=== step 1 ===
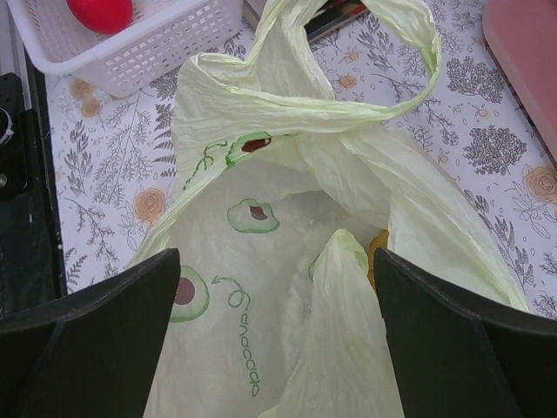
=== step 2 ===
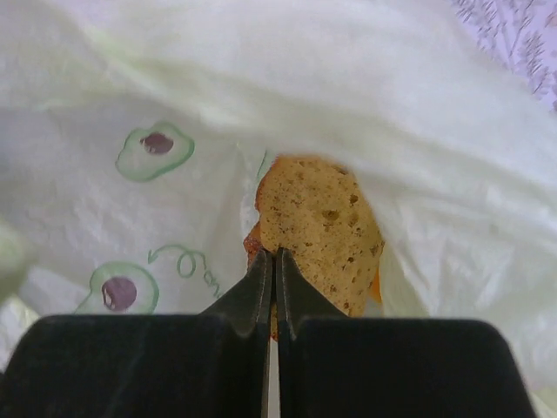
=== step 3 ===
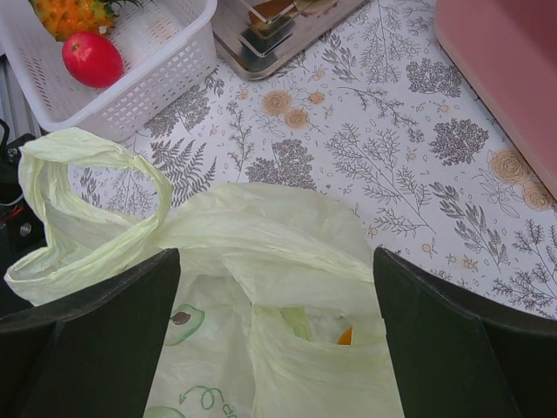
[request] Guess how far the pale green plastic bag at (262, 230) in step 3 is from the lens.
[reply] About 20.1cm.
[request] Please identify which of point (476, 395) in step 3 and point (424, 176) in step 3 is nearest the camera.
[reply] Point (476, 395) in step 3 is closer.
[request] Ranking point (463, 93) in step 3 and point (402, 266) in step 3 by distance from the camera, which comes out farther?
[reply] I'd go with point (463, 93) in step 3.
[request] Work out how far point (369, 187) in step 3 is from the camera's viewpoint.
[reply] It's 39.3cm away.
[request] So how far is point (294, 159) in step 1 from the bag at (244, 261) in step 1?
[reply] ~11.5cm
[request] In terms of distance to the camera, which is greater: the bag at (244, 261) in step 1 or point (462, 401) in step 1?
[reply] It would be the bag at (244, 261) in step 1.
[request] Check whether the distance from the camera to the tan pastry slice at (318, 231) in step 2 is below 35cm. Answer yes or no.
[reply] Yes.
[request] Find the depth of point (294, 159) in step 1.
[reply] 25.8cm.
